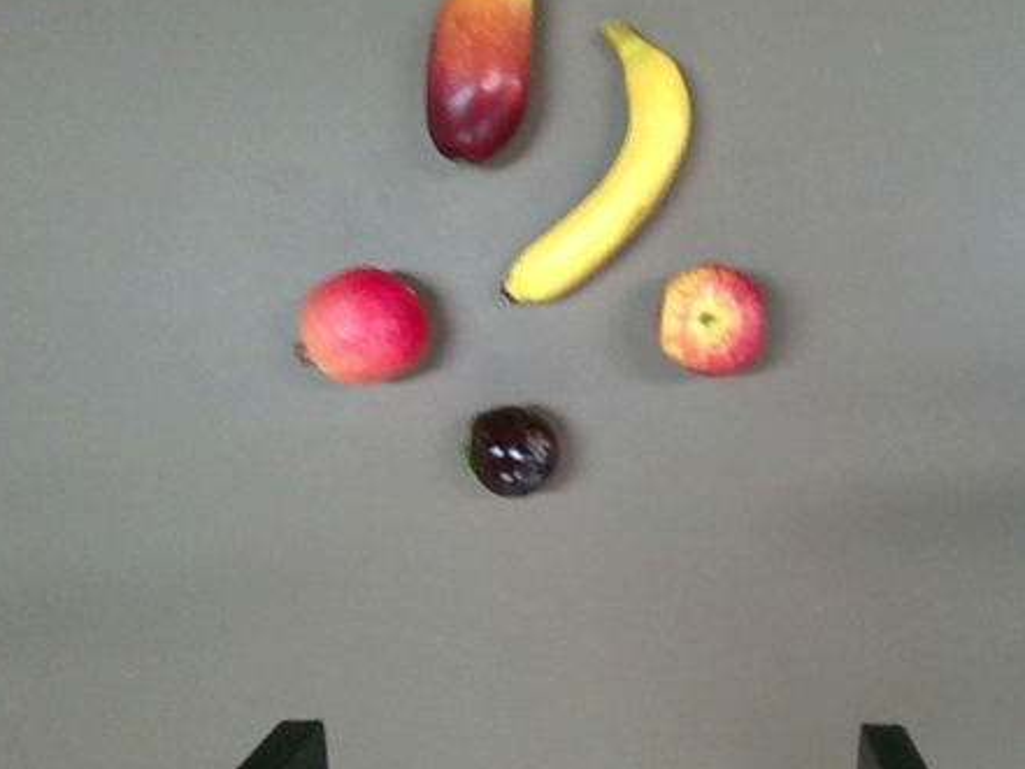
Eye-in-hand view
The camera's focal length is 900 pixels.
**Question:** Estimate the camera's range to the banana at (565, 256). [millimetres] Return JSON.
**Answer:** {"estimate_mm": 573}

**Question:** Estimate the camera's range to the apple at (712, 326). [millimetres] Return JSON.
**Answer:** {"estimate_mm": 546}

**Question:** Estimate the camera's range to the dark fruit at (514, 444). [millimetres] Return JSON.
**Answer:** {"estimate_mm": 576}

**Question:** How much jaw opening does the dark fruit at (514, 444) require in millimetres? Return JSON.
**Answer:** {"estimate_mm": 58}

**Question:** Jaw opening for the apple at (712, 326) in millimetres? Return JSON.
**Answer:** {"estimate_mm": 65}

